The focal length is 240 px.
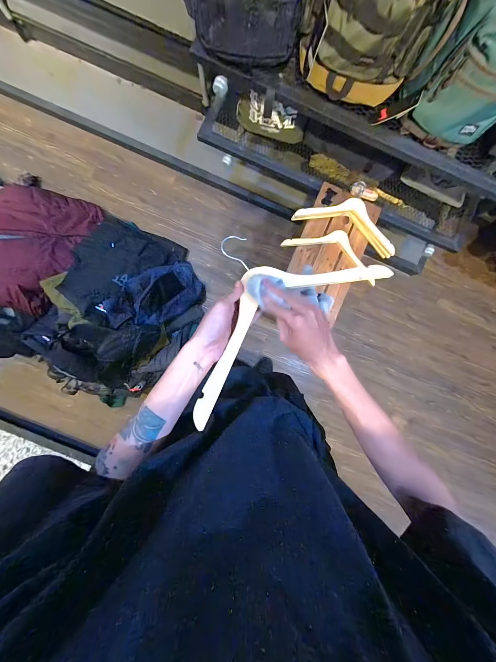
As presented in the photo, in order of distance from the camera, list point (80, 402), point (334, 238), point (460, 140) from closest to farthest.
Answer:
1. point (460, 140)
2. point (334, 238)
3. point (80, 402)

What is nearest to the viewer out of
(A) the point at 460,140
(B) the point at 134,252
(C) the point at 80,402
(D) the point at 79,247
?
(A) the point at 460,140

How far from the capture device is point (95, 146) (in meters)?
1.48

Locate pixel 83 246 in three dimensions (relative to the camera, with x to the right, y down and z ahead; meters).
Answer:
(-0.859, -0.442, 1.229)

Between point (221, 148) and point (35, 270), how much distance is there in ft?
3.34

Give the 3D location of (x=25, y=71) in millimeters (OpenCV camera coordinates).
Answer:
(-1404, -1631, 1482)

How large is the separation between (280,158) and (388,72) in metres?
0.86

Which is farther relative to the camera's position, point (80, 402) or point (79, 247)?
point (80, 402)

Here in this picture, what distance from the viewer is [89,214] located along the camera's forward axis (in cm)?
127.9

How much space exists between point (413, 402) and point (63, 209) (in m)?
2.26

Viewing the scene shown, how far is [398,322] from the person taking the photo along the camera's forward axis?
1472 millimetres

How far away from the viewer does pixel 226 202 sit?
1525 millimetres

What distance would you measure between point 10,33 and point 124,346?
1892mm

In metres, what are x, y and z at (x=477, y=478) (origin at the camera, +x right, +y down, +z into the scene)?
(1.496, 0.958, 1.530)

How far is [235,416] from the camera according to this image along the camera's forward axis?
41.4cm

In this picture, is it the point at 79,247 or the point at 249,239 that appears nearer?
the point at 79,247

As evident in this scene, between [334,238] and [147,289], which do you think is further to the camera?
[147,289]

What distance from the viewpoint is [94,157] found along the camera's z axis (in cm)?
146.8

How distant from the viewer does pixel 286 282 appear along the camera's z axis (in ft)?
1.37

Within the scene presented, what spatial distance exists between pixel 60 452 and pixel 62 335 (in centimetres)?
75.3

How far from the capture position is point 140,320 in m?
1.24

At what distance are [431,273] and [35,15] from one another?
8.733 ft

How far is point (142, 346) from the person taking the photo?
127.8cm
